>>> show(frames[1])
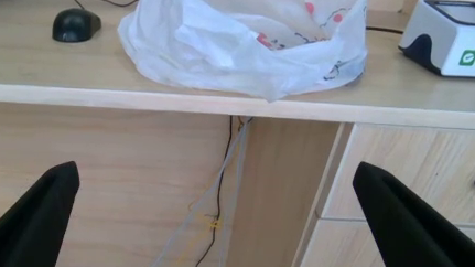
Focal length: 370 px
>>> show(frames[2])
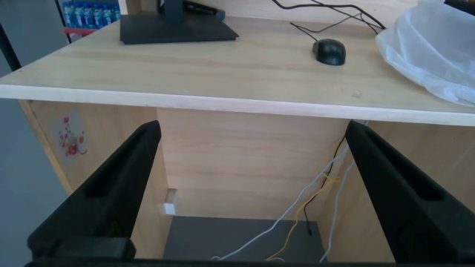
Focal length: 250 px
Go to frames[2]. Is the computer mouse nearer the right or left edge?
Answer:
right
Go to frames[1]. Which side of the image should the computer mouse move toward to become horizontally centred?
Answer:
right
